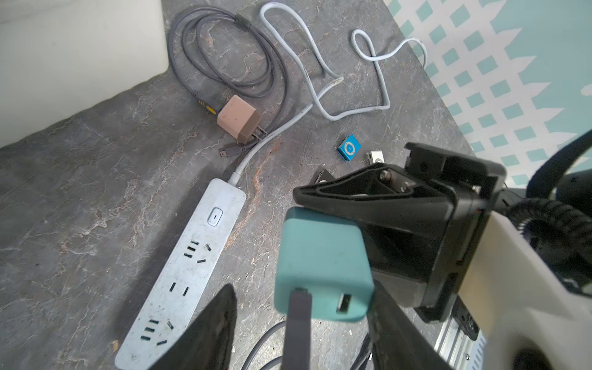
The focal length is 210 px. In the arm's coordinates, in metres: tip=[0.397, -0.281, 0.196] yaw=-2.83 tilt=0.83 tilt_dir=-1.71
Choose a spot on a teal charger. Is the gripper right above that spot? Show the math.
Teal charger: pixel (323, 264)
Spot straight below the gripper: (299, 296)
Offset right in the picture ≈ 0.006 m
Offset up in the picture ≈ 0.014 m
Picture right, in the arm's axes = (cos(yaw), sin(yaw)) = (cos(-2.83), sin(-2.83)) = (-0.952, -0.307)
Picture up, in the arm's axes = (-sin(yaw), cos(yaw)) = (0.307, -0.952)
Move = offset right × picture right + offset up × picture up = 0.006 × (-0.952, -0.307) + 0.014 × (0.307, -0.952) = (-0.001, -0.015) m
New position = tip + move = (0.397, -0.281) + (-0.001, -0.015) = (0.396, -0.296) m
Distance to move = √((-0.001)² + (-0.015)²) = 0.015 m
Lined up (within 0.02 m)? 0.015 < 0.02, so yes
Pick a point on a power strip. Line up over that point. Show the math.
Power strip: pixel (163, 319)
Spot straight below the gripper: (299, 296)
Offset right in the picture ≈ -0.066 m
Offset up in the picture ≈ -0.044 m
Picture right, in the arm's axes = (cos(yaw), sin(yaw)) = (cos(-2.83), sin(-2.83)) = (-0.952, -0.307)
Picture up, in the arm's axes = (-sin(yaw), cos(yaw)) = (0.307, -0.952)
Move = offset right × picture right + offset up × picture up = -0.066 × (-0.952, -0.307) + (-0.044) × (0.307, -0.952) = (0.049, 0.062) m
New position = tip + move = (0.397, -0.281) + (0.049, 0.062) = (0.446, -0.219) m
Distance to move = √(0.049² + 0.062²) = 0.079 m
Lined up before moving (within 0.02 m)? 0.079 ≥ 0.02, so no
